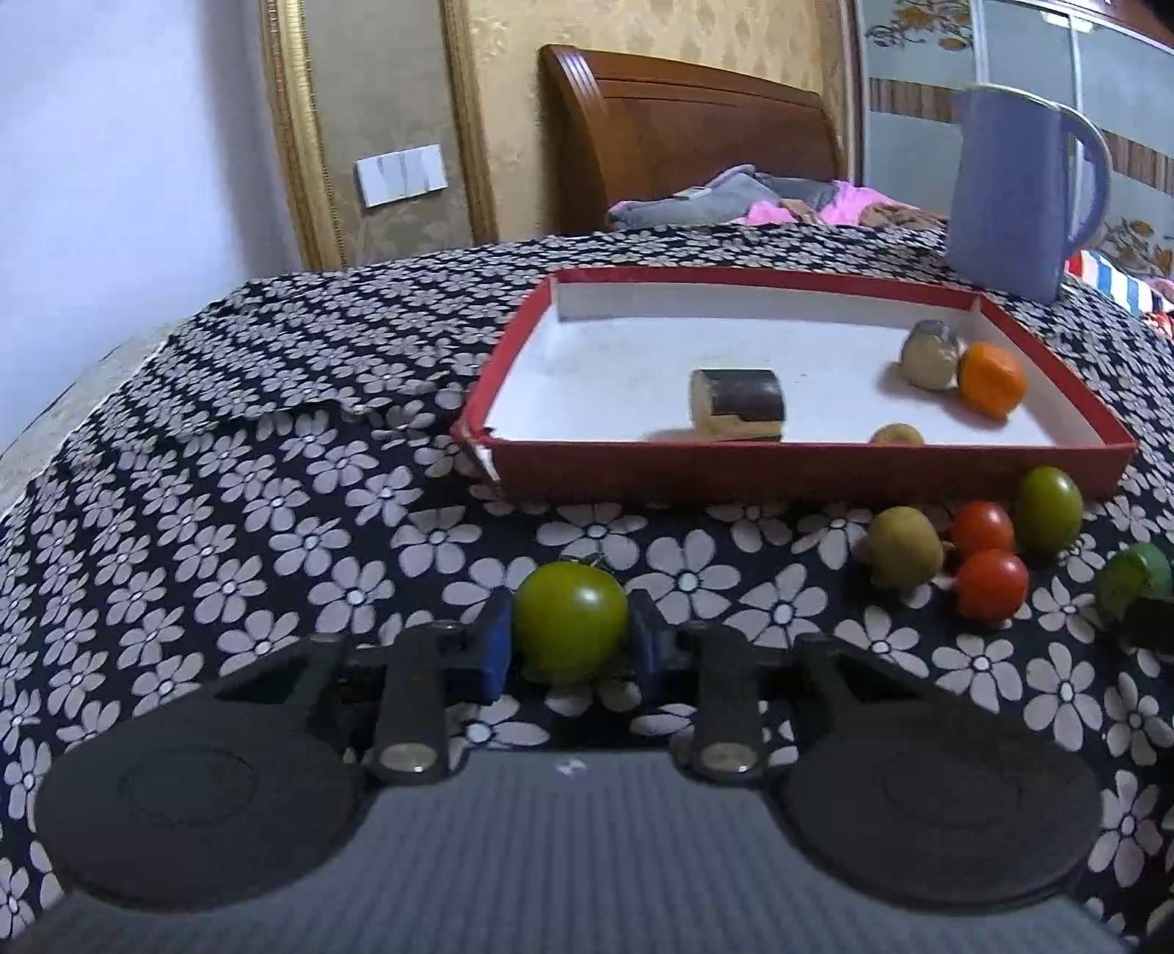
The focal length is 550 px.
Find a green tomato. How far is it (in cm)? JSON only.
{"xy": [569, 607], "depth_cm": 13.0}
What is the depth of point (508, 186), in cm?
106.8
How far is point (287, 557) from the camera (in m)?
0.203
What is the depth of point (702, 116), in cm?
133.6
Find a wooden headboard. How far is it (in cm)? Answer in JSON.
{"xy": [646, 127], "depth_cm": 118.3}
